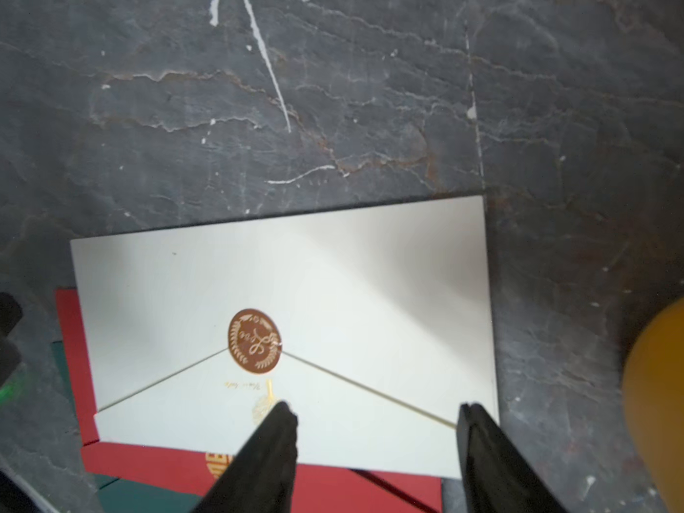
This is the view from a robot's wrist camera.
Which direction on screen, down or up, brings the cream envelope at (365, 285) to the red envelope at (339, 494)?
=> down
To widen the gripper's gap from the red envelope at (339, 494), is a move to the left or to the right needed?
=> right
